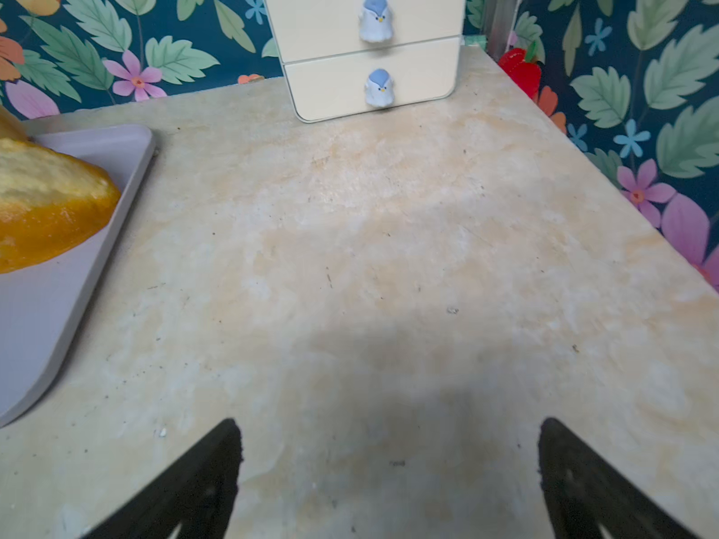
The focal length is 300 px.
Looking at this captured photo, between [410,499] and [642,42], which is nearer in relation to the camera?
[410,499]

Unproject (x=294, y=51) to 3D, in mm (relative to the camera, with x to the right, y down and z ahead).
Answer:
(-57, -180, 267)

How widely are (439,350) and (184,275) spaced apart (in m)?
0.189

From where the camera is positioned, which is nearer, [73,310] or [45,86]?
[73,310]

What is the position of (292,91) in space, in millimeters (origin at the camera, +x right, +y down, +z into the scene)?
(-64, -162, 296)

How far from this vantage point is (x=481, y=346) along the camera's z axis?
0.177m

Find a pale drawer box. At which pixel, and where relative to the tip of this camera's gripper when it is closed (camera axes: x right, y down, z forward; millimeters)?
(370, 60), offset (-1, -232, 184)

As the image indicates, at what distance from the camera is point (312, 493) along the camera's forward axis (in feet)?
0.495

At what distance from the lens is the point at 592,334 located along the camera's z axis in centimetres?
17.2

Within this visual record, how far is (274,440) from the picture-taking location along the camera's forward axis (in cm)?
16.5

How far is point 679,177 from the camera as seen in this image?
0.234 metres

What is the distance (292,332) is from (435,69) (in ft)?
0.893

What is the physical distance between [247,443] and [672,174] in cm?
37.5

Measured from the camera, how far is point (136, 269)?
0.239 meters

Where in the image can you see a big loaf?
(6, 210)

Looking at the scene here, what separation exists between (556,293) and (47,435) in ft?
1.009

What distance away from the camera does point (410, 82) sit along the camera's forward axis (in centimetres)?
30.1

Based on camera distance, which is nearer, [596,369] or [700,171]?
[596,369]

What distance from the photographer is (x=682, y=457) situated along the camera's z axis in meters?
0.137
